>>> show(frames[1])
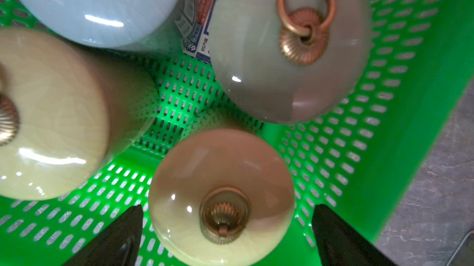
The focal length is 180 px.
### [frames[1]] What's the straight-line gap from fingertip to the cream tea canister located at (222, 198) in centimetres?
Around 1.9cm, I'd say.

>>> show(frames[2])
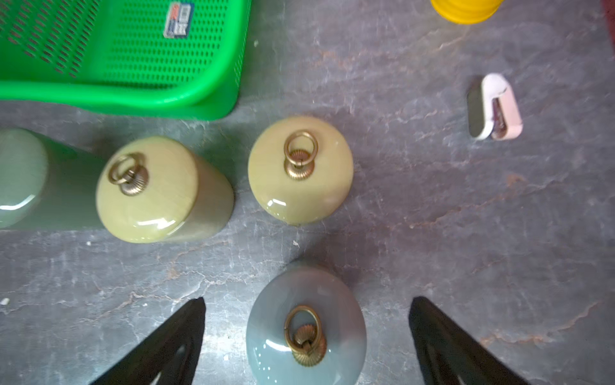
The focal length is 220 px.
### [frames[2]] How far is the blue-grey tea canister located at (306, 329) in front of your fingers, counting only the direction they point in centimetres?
2.1cm ahead.

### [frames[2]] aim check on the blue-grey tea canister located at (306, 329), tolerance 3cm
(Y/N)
N

